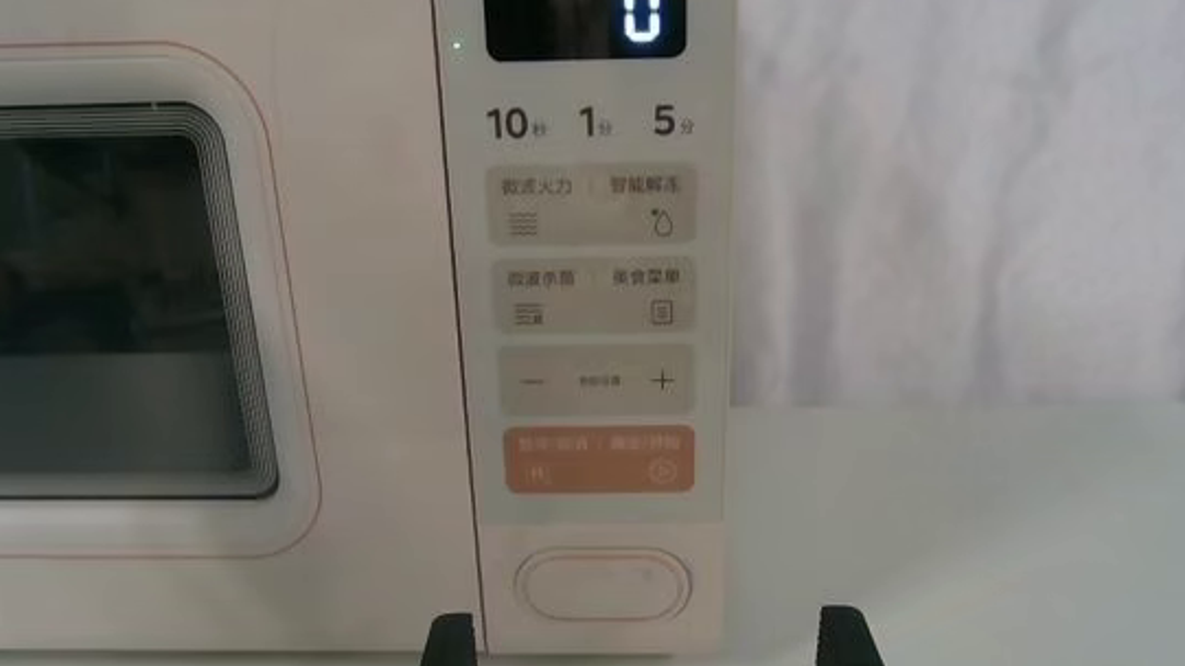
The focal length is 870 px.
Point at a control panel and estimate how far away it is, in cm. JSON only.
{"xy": [583, 255], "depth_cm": 24.4}
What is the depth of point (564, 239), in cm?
24.3
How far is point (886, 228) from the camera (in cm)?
58.5
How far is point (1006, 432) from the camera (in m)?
0.482
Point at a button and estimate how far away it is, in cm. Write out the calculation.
Location: (607, 590)
Opposite edges: (515, 584), (691, 584)
Size in pixels = 691 - 515 = 176 px
Physical size ≈ 5.8 cm
Distance from the camera = focal length * physical size / size in pixels = 870 * 5.8 / 176 = 28.7 cm
